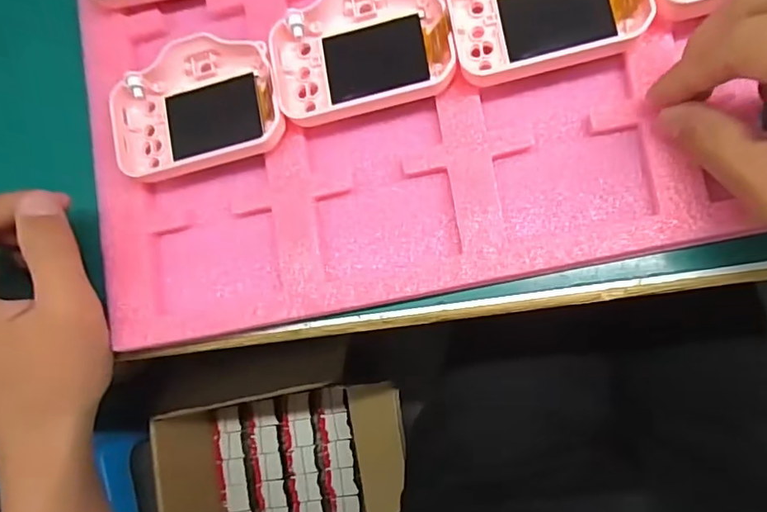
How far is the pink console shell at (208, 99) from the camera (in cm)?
25.4
